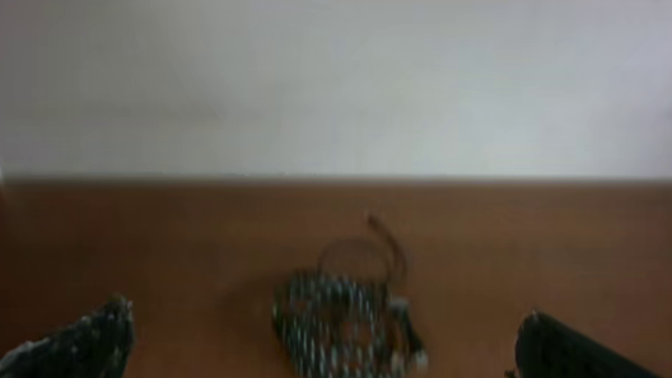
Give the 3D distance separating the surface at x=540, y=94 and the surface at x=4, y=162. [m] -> 0.900 m
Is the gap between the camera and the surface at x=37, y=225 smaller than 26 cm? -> nope
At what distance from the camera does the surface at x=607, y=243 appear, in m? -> 0.632 m
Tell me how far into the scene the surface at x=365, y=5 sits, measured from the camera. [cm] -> 56.4 cm
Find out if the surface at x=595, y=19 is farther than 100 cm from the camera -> nope
